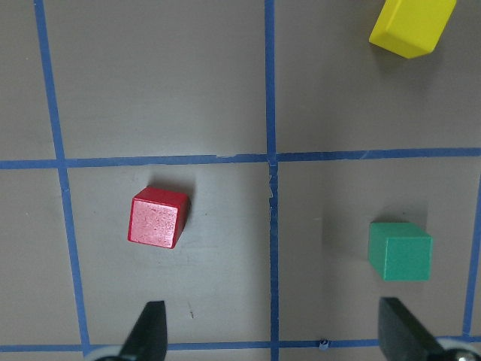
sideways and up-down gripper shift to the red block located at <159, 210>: 0.098 meters to the left, then 0.007 meters up
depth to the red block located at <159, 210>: 0.354 meters
